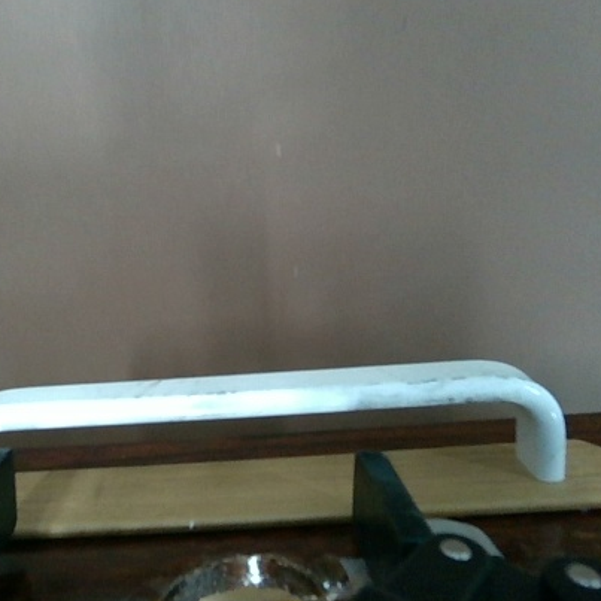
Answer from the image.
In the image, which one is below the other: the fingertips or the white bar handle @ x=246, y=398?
In the image, the fingertips are below the white bar handle @ x=246, y=398.
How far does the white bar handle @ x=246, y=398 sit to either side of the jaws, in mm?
17 mm right, more or less.
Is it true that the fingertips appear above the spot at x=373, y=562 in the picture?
Yes.
